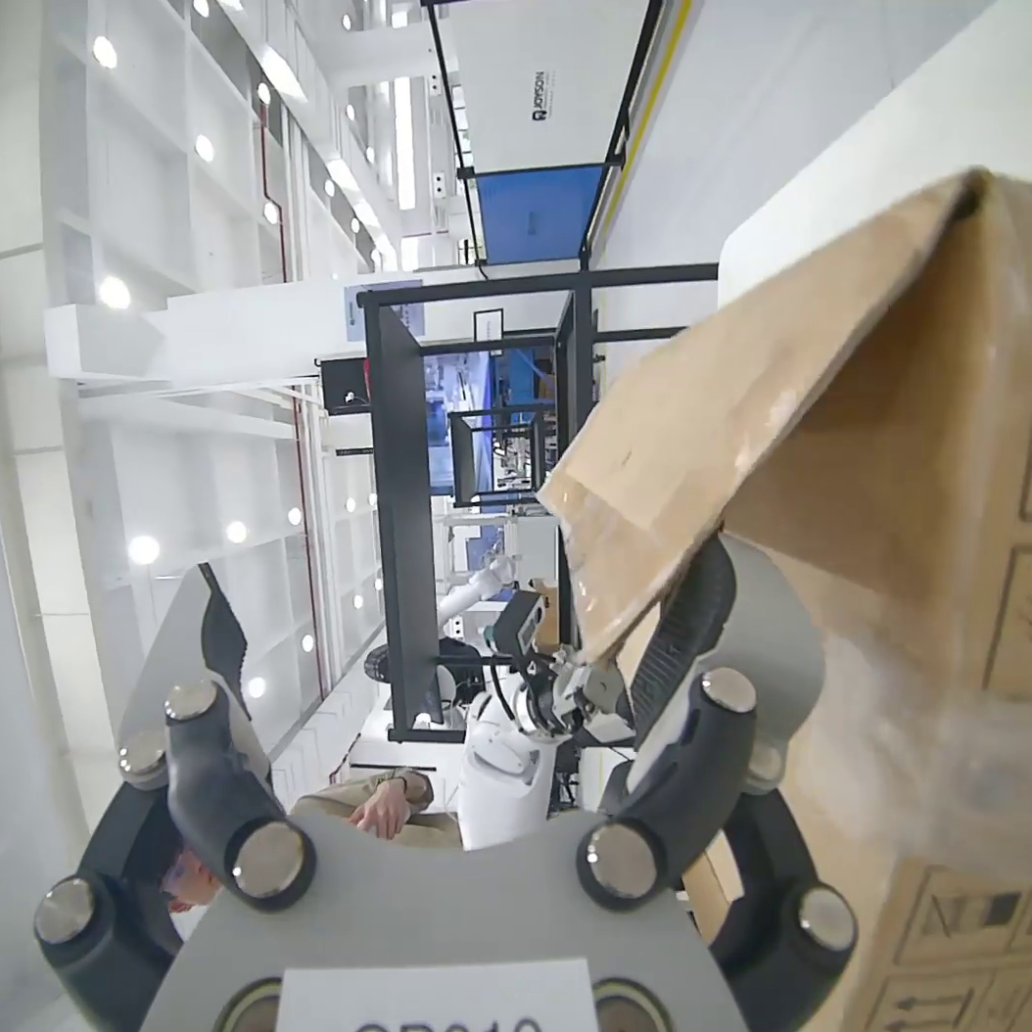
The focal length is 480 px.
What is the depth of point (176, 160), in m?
3.443
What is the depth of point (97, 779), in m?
2.987
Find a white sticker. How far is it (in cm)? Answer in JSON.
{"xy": [519, 996], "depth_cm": 4.6}
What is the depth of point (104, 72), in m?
2.792
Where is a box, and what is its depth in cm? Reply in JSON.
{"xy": [898, 414], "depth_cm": 9.8}
